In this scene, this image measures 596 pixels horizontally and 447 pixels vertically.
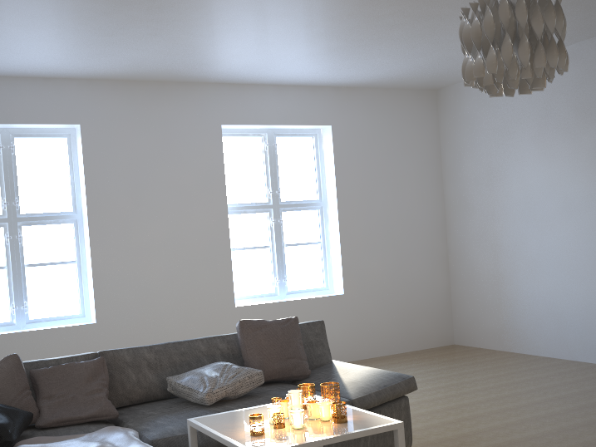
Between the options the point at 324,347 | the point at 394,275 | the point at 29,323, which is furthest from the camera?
the point at 394,275

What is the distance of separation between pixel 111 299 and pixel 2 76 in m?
2.05

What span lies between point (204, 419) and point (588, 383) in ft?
11.9

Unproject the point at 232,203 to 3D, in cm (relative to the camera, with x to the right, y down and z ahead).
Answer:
(-64, -19, 718)

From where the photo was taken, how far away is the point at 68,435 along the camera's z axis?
334 centimetres

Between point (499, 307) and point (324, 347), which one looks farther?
point (499, 307)

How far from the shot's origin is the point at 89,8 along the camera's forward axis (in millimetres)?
4556

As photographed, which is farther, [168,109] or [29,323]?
[168,109]

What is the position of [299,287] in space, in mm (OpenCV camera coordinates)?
(16, 650, 7511)

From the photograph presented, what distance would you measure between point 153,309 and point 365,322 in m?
2.26

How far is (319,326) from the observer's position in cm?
472

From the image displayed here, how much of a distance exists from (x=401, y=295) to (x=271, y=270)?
1450 millimetres

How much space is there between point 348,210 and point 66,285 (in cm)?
288

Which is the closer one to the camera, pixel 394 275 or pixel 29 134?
pixel 29 134

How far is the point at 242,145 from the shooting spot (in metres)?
7.29

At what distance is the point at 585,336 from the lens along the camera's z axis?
656 centimetres

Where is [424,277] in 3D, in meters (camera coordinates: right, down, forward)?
(1.36, 0.58, 7.95)

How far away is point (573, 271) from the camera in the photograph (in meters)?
6.64

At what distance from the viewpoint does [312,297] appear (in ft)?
23.9

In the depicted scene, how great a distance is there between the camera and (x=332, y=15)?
5121mm

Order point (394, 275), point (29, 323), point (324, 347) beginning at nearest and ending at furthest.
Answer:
point (324, 347), point (29, 323), point (394, 275)

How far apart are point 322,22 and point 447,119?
123 inches

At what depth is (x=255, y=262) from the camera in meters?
7.29
